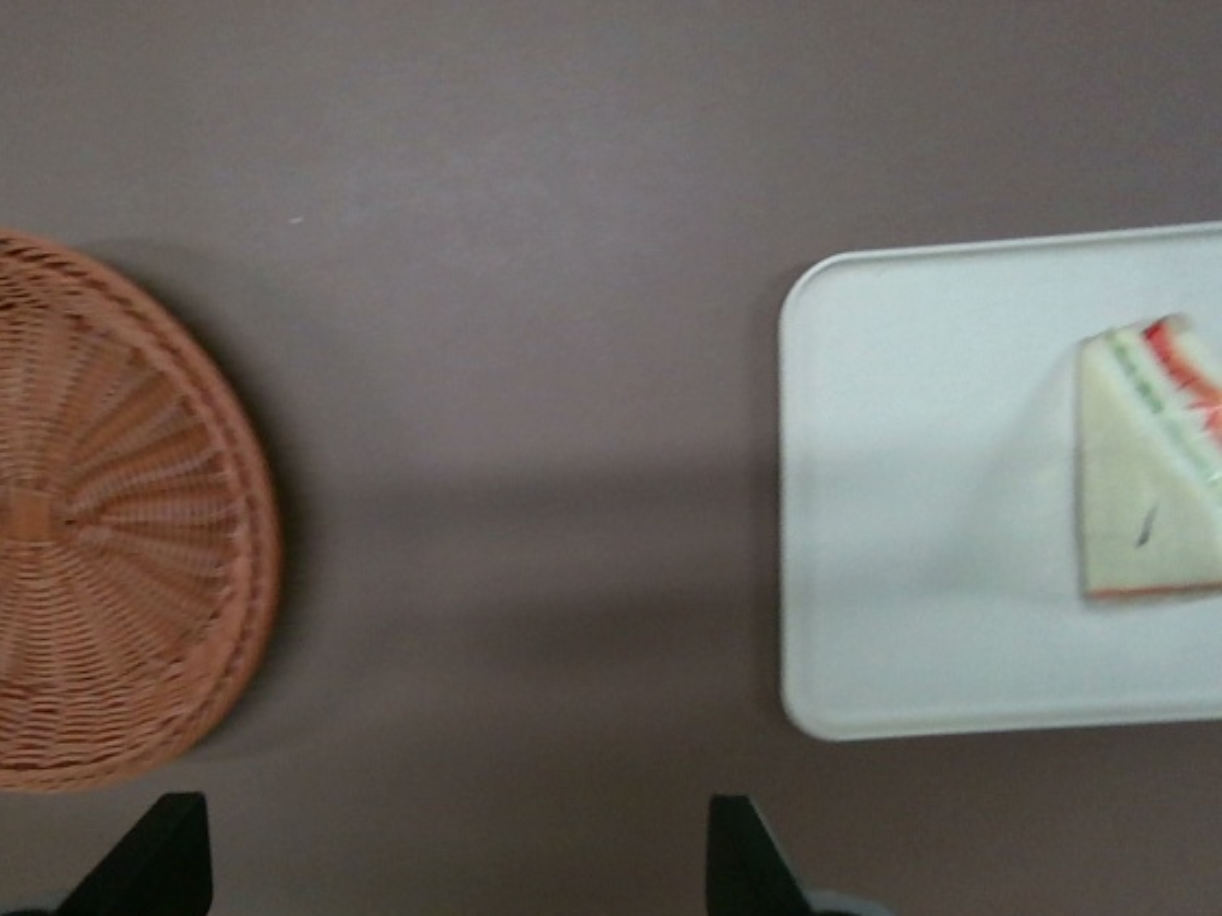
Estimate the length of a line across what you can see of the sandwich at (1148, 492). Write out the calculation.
Actual span: about 14.6 cm
Endpoints: (1148, 322), (1148, 593)
Apparent span = 593 - 322 = 271 px
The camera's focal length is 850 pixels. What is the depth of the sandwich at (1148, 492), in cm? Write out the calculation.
Distance = focal length * actual span / apparent span = 850 * 14.6 / 271 = 45.8 cm
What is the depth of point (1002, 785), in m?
0.496
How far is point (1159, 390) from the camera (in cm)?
43.4
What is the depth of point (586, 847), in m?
0.517
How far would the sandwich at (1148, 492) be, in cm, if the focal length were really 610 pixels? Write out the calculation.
Distance = focal length * actual span / apparent span = 610 * 14.6 / 271 = 32.9 cm
